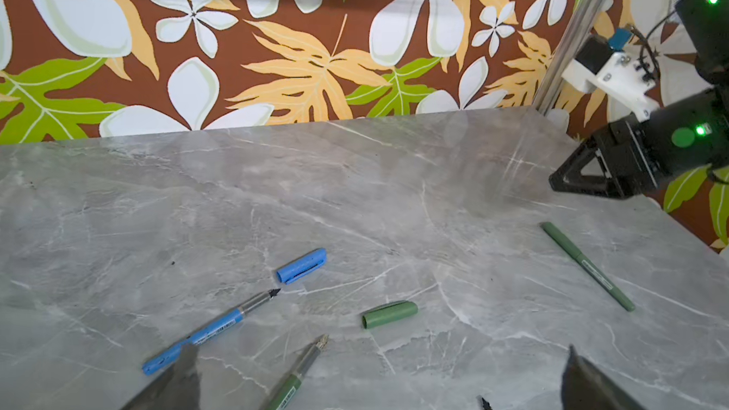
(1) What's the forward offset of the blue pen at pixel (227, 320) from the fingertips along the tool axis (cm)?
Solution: 17.5 cm
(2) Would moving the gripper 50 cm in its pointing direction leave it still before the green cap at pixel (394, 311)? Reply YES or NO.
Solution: NO
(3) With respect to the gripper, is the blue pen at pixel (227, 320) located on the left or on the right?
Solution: left
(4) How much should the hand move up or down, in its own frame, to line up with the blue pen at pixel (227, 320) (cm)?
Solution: 17.1 cm down
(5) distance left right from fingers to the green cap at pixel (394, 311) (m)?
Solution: 0.015 m right
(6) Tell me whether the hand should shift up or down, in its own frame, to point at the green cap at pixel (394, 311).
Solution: down
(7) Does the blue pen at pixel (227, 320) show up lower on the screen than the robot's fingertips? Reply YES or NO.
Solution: NO
